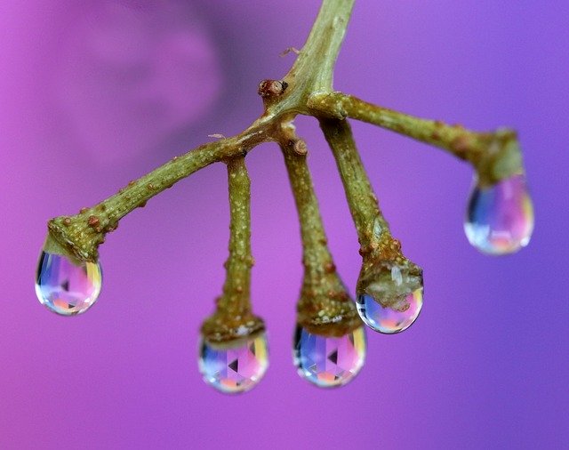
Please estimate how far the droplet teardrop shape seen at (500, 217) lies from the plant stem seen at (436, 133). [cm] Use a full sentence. distance from the droplet teardrop shape seen at (500, 217) to the plant stem seen at (436, 133) is roughly 0.5cm
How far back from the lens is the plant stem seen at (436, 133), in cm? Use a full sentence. The image puts the plant stem seen at (436, 133) at a depth of 6.4cm.
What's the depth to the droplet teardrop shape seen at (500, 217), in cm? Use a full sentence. From the lens, the droplet teardrop shape seen at (500, 217) is about 6.6cm away.
